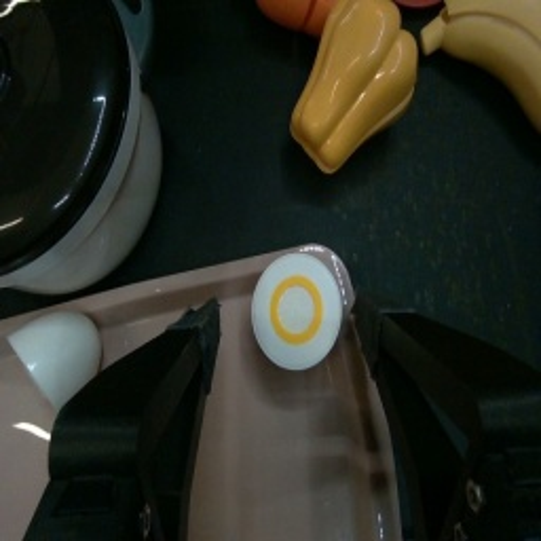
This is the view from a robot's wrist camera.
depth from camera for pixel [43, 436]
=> 16.0 centimetres.
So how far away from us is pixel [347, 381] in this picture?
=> 15.9 centimetres.
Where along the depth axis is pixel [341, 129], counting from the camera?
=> 15.7 centimetres.
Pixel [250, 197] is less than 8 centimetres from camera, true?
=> Nope.
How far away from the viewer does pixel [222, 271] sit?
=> 16.6 centimetres.
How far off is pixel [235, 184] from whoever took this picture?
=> 18.3 centimetres.
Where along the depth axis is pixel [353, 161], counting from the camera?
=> 18.4 centimetres.
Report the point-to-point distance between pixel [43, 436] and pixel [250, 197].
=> 13.6 centimetres.
